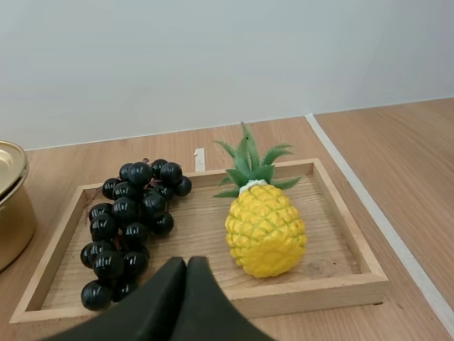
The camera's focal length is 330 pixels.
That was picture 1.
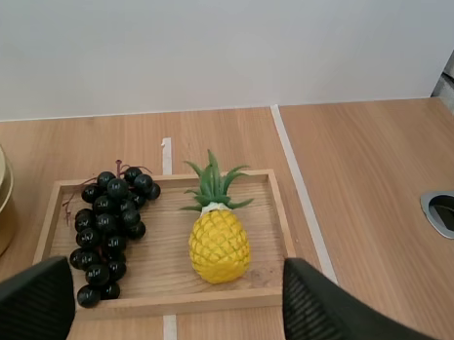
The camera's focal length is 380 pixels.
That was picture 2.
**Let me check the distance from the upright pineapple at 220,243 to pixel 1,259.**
24.1 centimeters

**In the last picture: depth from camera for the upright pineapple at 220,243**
33.7 centimeters

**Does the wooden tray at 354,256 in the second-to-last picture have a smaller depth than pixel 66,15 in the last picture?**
yes

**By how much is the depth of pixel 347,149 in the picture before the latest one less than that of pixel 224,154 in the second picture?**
11.0 centimeters

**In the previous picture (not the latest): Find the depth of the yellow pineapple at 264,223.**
21.6 centimeters

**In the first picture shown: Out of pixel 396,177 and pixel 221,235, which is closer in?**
pixel 221,235

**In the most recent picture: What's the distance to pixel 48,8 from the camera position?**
43.5 centimeters

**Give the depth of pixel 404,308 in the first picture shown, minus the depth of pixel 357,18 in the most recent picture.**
-27.1 centimeters

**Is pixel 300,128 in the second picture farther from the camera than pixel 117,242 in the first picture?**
yes

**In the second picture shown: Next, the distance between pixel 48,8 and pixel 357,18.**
38.2 centimeters

